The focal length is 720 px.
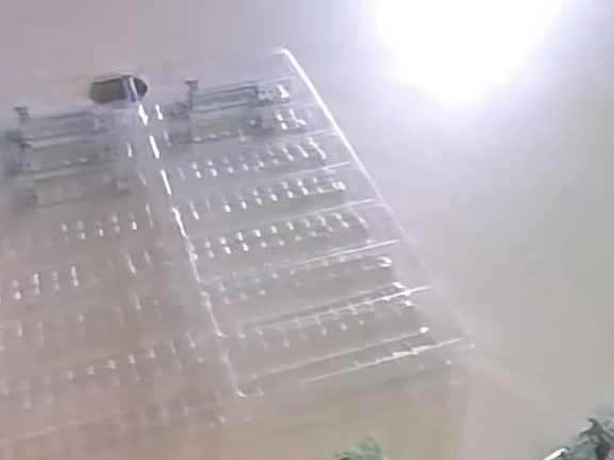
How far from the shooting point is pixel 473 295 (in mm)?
559

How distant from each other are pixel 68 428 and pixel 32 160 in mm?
284

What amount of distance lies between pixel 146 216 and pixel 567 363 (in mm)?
356

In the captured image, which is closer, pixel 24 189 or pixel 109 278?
pixel 109 278

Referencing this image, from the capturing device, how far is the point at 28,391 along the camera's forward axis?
0.482 metres

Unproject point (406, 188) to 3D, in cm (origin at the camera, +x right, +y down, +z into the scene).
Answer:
(9.2, -3.7, 67.2)

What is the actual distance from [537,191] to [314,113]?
0.712 ft

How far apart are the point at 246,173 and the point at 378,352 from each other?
23.1 centimetres

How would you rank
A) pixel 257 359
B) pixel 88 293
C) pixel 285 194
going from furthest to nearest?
pixel 285 194, pixel 88 293, pixel 257 359

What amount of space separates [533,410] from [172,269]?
0.944 ft

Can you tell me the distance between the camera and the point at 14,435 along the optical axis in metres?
0.455

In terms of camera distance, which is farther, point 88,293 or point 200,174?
point 200,174

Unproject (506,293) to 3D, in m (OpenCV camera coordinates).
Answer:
(0.157, 0.051, 0.568)

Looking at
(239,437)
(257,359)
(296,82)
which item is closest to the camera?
(239,437)

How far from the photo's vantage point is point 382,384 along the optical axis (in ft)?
1.613

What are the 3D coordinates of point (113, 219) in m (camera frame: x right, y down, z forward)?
(-0.162, -0.007, 0.606)

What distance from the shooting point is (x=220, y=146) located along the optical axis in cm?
69.3

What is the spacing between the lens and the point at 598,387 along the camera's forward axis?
49.4cm

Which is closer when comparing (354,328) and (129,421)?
(129,421)

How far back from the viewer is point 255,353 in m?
0.506

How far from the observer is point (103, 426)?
18.10 inches

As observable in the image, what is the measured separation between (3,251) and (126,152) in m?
0.156

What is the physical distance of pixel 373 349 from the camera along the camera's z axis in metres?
0.510
